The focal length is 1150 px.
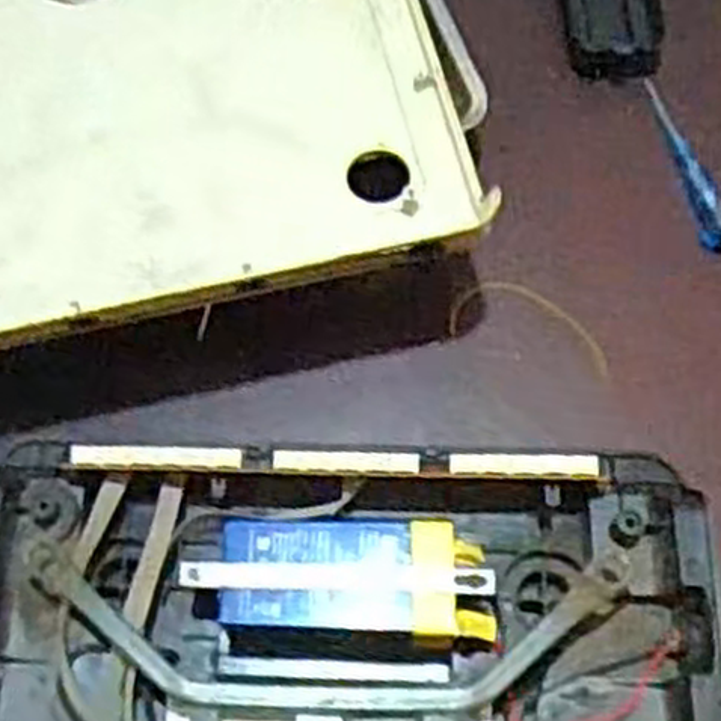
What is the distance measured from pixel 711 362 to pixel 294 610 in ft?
0.83

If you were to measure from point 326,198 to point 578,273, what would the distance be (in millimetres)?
143

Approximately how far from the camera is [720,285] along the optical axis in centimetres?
61.3

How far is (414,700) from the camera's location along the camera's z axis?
1.561ft

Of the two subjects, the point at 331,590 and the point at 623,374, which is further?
the point at 623,374

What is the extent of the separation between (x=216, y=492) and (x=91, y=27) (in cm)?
28.4

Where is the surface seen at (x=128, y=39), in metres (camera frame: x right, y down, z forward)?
(-0.129, -0.179, 0.627)

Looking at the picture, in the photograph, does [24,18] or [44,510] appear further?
[24,18]

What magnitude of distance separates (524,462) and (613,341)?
0.11m

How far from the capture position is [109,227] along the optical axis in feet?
1.85

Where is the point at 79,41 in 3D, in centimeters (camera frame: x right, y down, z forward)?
(-15.8, -17.9, 62.7)

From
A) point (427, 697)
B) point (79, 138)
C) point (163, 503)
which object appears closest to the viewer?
point (427, 697)

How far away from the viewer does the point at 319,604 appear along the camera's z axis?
492 mm

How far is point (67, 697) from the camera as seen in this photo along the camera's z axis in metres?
0.50

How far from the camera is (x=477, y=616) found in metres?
0.51

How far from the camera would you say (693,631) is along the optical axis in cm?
50.3

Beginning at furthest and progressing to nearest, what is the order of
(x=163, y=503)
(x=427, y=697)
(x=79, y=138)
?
(x=79, y=138), (x=163, y=503), (x=427, y=697)

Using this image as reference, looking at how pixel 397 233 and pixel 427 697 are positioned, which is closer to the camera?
pixel 427 697

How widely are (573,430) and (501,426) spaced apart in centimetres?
3.6

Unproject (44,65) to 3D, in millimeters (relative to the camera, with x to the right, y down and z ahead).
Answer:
(-174, -163, 616)

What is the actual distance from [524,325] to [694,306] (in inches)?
3.46

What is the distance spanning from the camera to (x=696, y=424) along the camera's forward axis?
582mm

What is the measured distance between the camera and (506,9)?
2.189ft
